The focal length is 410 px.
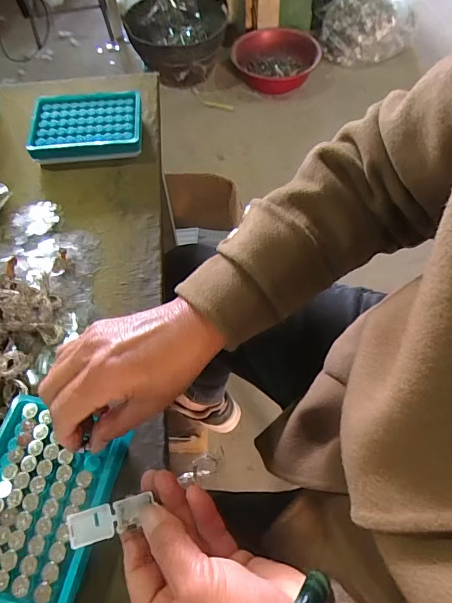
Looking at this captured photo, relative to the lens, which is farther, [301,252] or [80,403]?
[301,252]

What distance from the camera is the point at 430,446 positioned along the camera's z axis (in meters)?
0.18

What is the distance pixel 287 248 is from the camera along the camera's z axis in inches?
11.49

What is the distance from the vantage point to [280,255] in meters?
0.29

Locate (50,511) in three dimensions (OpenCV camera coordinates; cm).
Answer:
(-12.0, 14.3, 27.9)

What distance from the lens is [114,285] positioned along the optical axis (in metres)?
0.40

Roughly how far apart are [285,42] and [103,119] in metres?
1.51

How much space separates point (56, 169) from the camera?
0.49 m

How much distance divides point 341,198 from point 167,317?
0.508 ft

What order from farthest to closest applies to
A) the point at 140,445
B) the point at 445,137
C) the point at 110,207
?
the point at 110,207 → the point at 140,445 → the point at 445,137

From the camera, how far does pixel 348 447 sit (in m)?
0.21

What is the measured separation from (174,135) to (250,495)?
122.6 cm

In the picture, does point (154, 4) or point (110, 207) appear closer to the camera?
point (110, 207)

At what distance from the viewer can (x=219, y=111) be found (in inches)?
63.75

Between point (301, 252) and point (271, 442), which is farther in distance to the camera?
point (271, 442)

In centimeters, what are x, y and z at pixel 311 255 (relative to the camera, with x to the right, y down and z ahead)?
(6.3, -3.4, 30.0)

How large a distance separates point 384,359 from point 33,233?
0.37m

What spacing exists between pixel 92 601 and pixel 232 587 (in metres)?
0.13

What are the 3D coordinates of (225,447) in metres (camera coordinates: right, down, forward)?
(-0.002, 0.349, 0.976)

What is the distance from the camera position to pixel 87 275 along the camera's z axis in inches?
15.98

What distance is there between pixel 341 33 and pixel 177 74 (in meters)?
0.69

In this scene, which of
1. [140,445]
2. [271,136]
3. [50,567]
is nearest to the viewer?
[50,567]

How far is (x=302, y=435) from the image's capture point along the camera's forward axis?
387mm
